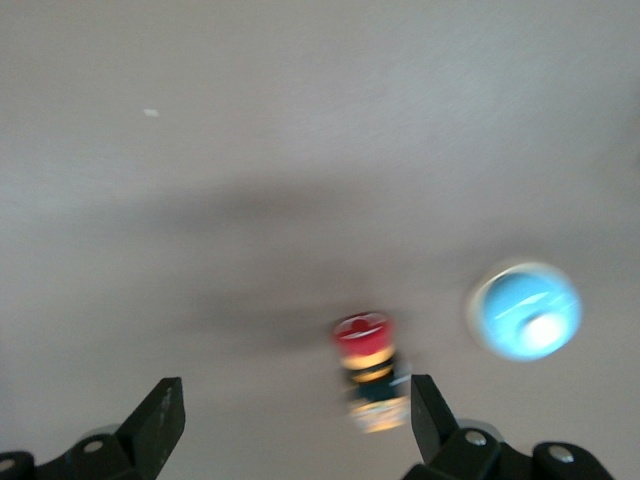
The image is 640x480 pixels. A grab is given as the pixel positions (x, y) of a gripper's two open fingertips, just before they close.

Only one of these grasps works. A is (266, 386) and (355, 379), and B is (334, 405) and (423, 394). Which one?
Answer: B

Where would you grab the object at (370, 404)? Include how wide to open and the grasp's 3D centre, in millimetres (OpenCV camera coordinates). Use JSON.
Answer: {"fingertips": [[335, 372], [415, 358]], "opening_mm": 59, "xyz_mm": [38, 90, 281]}

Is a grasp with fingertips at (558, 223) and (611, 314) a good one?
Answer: No

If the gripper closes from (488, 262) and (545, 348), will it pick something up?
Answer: Yes

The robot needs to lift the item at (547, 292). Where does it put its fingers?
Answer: [[474, 347], [560, 264]]

